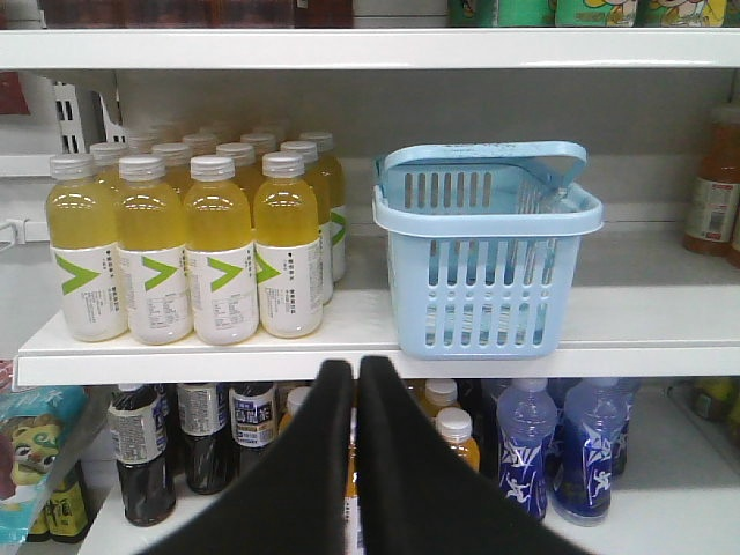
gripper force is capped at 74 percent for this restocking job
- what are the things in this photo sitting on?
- they're sitting on white store-style shelves.
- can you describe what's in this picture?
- a dark gripper is in front of white shelves holding yellow bottled drinks, a light blue plastic basket, and dark, orange and blue bottles below.
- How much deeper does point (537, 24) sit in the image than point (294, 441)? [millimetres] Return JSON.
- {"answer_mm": 452}
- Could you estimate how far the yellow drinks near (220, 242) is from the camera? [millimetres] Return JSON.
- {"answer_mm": 534}
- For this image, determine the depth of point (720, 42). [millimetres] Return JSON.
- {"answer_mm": 461}
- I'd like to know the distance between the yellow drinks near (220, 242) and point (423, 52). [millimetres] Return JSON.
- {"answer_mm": 247}
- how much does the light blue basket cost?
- can't tell from the photo
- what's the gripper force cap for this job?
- 74 percent
